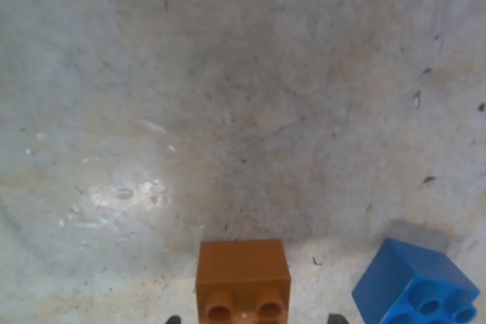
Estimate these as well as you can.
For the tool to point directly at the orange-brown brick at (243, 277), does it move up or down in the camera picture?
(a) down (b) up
b

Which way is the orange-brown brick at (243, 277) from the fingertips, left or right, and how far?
Left by 6 millimetres

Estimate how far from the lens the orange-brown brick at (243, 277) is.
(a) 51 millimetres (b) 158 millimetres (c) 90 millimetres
c

